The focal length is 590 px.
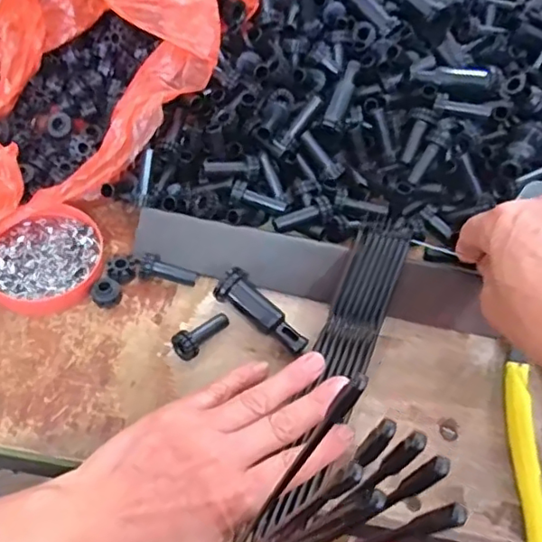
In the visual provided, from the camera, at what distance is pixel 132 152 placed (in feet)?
1.258

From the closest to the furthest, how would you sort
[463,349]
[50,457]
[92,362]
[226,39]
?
[50,457], [92,362], [463,349], [226,39]

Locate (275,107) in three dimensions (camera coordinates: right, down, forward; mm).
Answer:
(1, -112, 425)

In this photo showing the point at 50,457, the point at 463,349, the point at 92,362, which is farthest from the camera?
the point at 463,349

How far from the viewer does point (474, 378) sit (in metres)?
0.380

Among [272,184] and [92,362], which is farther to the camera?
[272,184]

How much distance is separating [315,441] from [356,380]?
0.149 ft

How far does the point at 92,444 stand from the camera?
32.0 cm

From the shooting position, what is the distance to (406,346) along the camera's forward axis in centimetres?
38.6

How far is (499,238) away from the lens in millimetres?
313

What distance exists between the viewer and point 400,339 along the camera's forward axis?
0.389 m

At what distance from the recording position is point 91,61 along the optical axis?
475 millimetres

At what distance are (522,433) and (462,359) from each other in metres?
0.055

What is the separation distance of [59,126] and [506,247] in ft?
1.034

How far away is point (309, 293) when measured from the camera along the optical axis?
1.313ft

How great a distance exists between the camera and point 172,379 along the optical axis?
1.163ft

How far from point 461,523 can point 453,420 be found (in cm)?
6.0

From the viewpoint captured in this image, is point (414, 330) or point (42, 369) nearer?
point (42, 369)

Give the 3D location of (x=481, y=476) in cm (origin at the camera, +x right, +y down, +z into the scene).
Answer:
(11.6, 11.5, 34.2)

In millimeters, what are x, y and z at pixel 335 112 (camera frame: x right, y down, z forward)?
(42, -107, 429)

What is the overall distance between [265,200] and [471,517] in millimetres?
226

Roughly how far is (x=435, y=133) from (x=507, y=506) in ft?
0.809
